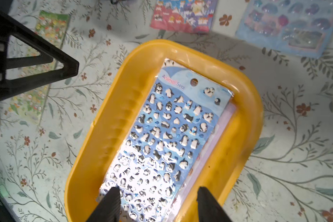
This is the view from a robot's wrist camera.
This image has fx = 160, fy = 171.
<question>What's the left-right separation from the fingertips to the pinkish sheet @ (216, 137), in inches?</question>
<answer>2.6 to the right</answer>
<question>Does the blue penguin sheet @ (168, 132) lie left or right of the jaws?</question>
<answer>right</answer>
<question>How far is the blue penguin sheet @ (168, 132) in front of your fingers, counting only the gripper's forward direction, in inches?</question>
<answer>4.3</answer>
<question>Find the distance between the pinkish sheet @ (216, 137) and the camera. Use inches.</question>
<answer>7.6</answer>
